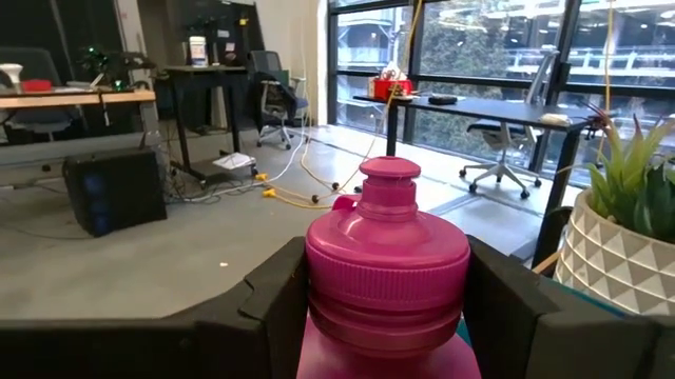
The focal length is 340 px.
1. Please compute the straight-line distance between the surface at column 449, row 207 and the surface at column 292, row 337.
Roughly 104.8 inches.
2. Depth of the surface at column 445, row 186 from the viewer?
Roughly 118.5 inches.
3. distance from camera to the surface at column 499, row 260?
Roughly 3.4 inches.
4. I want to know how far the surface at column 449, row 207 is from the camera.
Roughly 102.8 inches.
